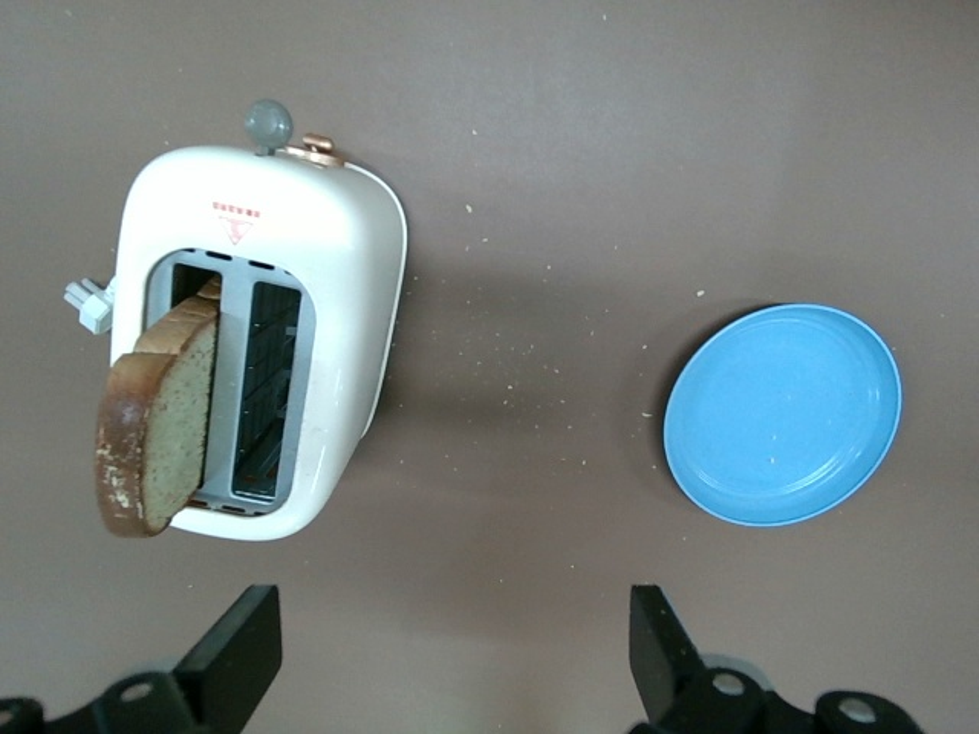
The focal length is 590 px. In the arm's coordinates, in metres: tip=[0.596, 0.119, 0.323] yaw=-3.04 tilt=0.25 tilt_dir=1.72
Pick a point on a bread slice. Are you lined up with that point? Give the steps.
Bread slice: at (150, 442)
Spot straight below the gripper: (475, 314)
Error right in the picture ≈ -0.142 m
Error up in the picture ≈ -0.001 m
Picture right, in the arm's axes = (cos(yaw), sin(yaw)) = (cos(-3.04), sin(-3.04)) = (-0.995, -0.101)
Picture up, in the arm's axes = (-sin(yaw), cos(yaw)) = (0.101, -0.995)
Move = error right · picture right + error up · picture up = -0.142 · (-0.995, -0.101) + (-0.001) · (0.101, -0.995) = (0.141, 0.015) m
Goal = tip + move = (0.596, 0.119) + (0.141, 0.015) = (0.737, 0.134) m
Length of the move = √(0.141² + 0.015²) = 0.142 m
Lined up (within 0.02 m)? 0.142 ≥ 0.02, so no
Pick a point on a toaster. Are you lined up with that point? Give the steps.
Toaster: at (300, 233)
Spot straight below the gripper: (475, 314)
Error right in the picture ≈ -0.083 m
Error up in the picture ≈ 0.083 m
Picture right, in the arm's axes = (cos(yaw), sin(yaw)) = (cos(-3.04), sin(-3.04)) = (-0.995, -0.101)
Picture up, in the arm's axes = (-sin(yaw), cos(yaw)) = (0.101, -0.995)
Move = error right · picture right + error up · picture up = -0.083 · (-0.995, -0.101) + 0.083 · (0.101, -0.995) = (0.091, -0.074) m
Goal = tip + move = (0.596, 0.119) + (0.091, -0.074) = (0.687, 0.045) m
Length of the move = √(0.091² + (-0.074)²) = 0.117 m
Lined up (within 0.02 m)? 0.117 ≥ 0.02, so no
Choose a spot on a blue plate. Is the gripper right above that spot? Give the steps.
Blue plate: at (783, 412)
Spot straight below the gripper: (475, 314)
Error right in the picture ≈ 0.262 m
Error up in the picture ≈ -0.090 m
Picture right, in the arm's axes = (cos(yaw), sin(yaw)) = (cos(-3.04), sin(-3.04)) = (-0.995, -0.101)
Picture up, in the arm's axes = (-sin(yaw), cos(yaw)) = (0.101, -0.995)
Move = error right · picture right + error up · picture up = 0.262 · (-0.995, -0.101) + (-0.090) · (0.101, -0.995) = (-0.270, 0.063) m
Goal = tip + move = (0.596, 0.119) + (-0.270, 0.063) = (0.326, 0.182) m
Length of the move = √((-0.270)² + 0.063²) = 0.277 m
Lined up (within 0.02 m)? 0.277 ≥ 0.02, so no
